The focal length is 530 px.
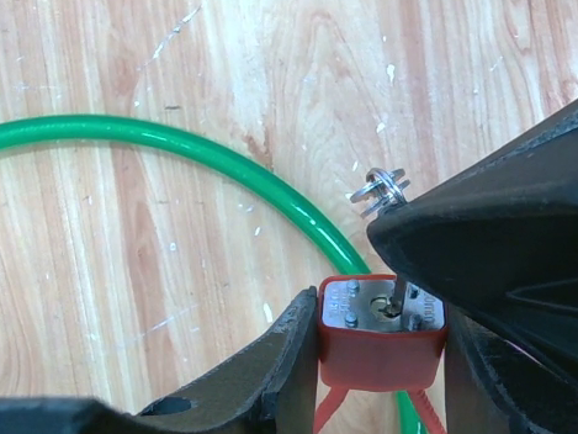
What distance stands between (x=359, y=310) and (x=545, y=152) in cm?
7.1

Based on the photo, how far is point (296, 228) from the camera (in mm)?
251

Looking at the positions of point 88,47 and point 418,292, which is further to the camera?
point 88,47

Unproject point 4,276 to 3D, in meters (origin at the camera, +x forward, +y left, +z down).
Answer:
(0.277, 0.131, 0.029)

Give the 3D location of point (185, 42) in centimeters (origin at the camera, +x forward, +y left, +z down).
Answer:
(26.6, 4.6, -8.1)

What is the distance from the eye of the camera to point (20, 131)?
0.267m

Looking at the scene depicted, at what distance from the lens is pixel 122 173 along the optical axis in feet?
0.881

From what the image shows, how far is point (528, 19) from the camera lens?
23.5 cm

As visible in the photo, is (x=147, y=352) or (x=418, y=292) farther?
(x=147, y=352)

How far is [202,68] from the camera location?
10.38 inches

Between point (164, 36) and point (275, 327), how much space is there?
0.641 ft

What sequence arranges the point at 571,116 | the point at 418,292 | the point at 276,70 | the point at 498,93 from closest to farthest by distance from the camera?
the point at 571,116
the point at 418,292
the point at 498,93
the point at 276,70

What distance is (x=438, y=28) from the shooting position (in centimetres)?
24.3

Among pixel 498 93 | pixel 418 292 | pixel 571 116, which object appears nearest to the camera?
pixel 571 116

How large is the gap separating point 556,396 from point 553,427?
0.016 meters

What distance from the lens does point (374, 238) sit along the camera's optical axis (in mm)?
117

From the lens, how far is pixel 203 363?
0.257m

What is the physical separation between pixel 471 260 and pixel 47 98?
0.242 m

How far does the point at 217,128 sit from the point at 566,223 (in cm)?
21.1

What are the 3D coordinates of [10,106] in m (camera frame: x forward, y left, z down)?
(0.281, 0.128, -0.051)

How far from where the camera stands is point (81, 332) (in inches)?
10.58

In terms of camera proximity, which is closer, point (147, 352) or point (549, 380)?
point (549, 380)

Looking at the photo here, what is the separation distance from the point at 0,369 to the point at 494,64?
0.272 metres
